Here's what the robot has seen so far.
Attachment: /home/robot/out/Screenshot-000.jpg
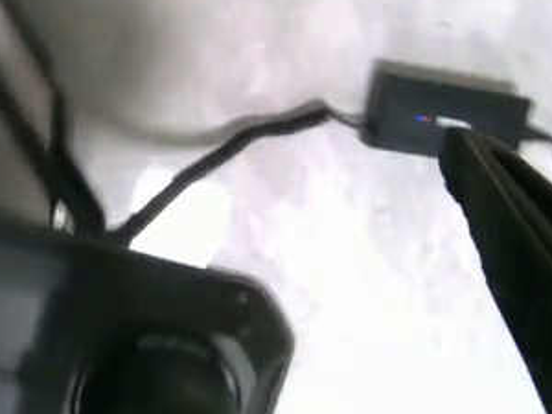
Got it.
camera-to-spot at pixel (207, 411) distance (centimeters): 29
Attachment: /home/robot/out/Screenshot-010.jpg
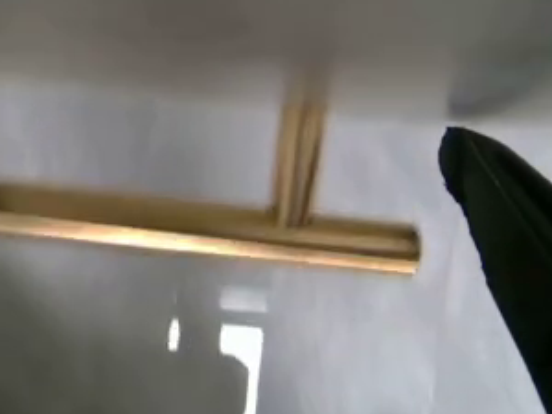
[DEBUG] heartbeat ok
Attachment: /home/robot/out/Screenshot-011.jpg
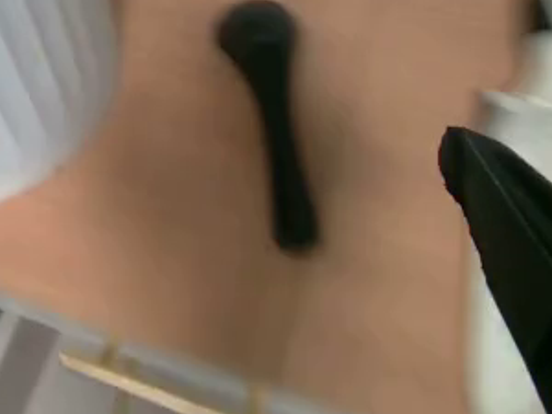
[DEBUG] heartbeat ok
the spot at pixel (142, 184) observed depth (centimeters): 29
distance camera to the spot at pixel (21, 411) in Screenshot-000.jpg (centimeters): 33
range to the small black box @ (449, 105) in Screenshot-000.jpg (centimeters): 80
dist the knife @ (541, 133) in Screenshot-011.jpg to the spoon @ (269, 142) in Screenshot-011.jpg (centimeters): 13
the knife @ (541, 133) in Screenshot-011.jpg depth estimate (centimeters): 31
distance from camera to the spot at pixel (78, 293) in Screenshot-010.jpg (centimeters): 55
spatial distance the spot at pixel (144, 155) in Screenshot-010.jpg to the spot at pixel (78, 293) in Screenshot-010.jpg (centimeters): 14
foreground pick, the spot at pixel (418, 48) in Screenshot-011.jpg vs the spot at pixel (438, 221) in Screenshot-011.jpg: spot at pixel (438, 221) in Screenshot-011.jpg
